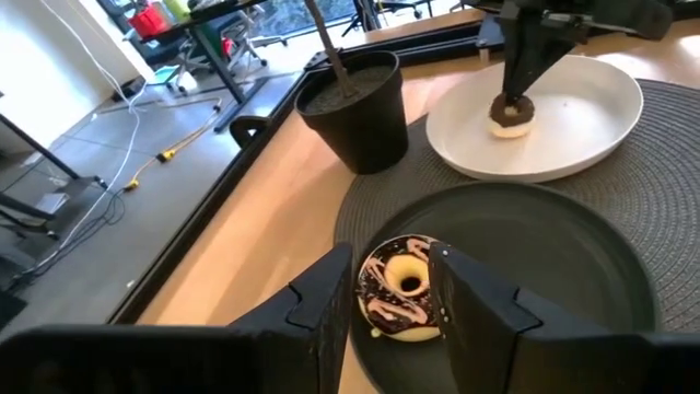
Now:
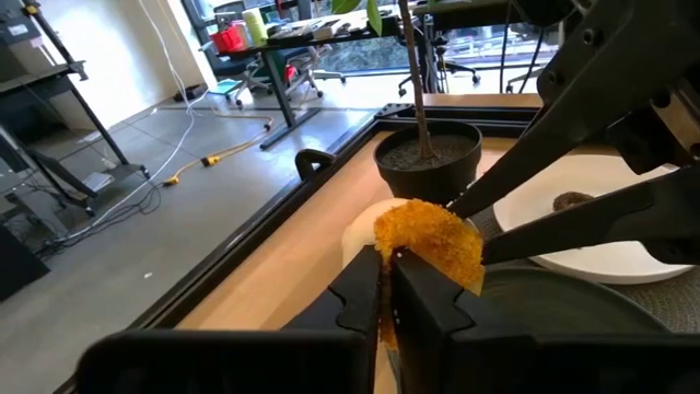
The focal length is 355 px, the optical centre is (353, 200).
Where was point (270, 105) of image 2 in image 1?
[215, 85]
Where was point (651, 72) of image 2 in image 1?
moved
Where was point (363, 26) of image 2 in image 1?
out of view
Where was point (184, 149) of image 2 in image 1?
[136, 150]
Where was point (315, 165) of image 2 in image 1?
[252, 131]
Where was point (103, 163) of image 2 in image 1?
[52, 183]
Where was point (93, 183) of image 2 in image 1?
[48, 205]
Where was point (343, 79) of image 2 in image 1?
[285, 41]
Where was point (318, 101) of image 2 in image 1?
[264, 70]
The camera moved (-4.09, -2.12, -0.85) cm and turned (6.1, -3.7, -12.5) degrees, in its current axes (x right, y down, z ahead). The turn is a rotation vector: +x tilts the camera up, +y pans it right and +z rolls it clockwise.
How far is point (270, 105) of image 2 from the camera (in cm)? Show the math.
Same point in image 1: (215, 85)
Lens distortion: small
Without the rotation = (215, 85) rotated by (-6.1, 3.7, 12.5) degrees = (267, 104)
Parallax in x = 267 - 270 = -3 px, too small to triangulate
Depth by eye: about 396.2 cm
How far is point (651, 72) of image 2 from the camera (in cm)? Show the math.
Same point in image 1: it moved, so can't triangulate
Depth by eye: about 9.2 cm
